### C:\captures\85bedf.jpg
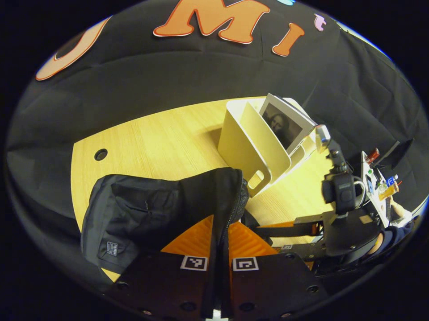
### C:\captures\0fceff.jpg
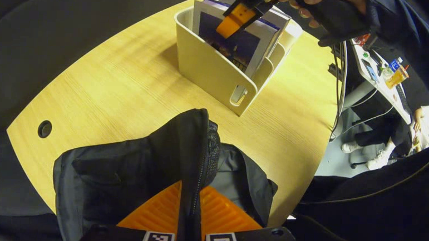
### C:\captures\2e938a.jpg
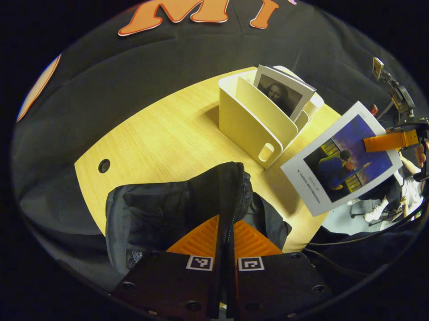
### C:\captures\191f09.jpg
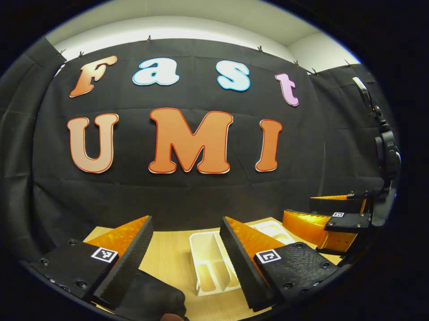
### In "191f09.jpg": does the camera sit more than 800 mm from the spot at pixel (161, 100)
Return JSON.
{"result": false}

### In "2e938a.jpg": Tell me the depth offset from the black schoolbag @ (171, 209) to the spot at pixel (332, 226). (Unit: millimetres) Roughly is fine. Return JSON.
{"result_mm": 564}

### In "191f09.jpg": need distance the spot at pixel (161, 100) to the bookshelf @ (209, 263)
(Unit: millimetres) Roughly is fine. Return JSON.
{"result_mm": 810}

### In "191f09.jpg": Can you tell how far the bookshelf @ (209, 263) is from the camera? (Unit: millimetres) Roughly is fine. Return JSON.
{"result_mm": 433}

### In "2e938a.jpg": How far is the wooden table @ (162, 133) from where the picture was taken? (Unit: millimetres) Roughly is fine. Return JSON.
{"result_mm": 470}

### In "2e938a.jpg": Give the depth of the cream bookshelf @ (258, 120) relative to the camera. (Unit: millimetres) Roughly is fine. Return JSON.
{"result_mm": 293}

